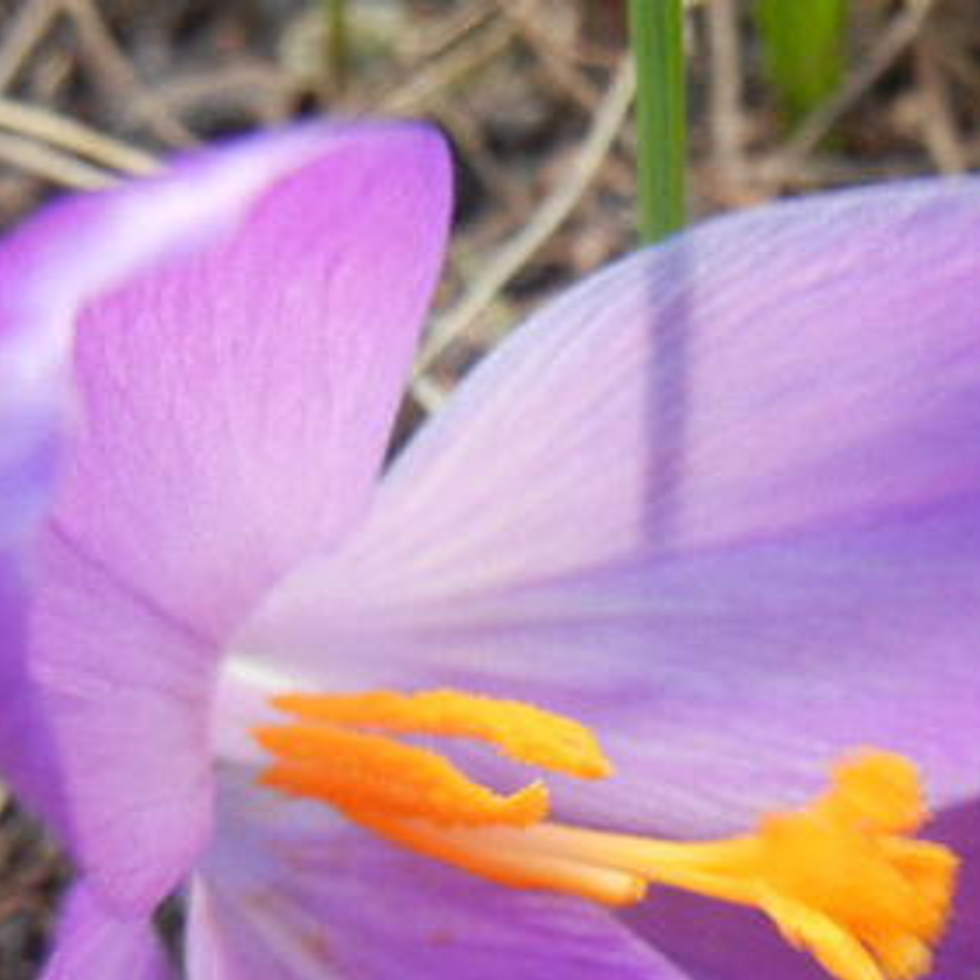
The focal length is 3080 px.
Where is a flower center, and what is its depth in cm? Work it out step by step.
Pixel: (509, 838)
Edges: (257, 733), (950, 908)
Apparent span = sqrt((950 - 257)^2 + (908 - 733)^2) = 715 px
True span: about 2.4 cm
Distance = focal length * true span / apparent span = 3080 * 2.4 / 715 = 10.3 cm
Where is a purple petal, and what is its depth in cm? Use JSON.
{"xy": [848, 495], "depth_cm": 10.7}
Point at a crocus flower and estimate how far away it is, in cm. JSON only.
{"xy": [579, 841], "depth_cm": 10.5}
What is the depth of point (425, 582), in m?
0.111
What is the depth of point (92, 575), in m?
0.097
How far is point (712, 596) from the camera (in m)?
0.108
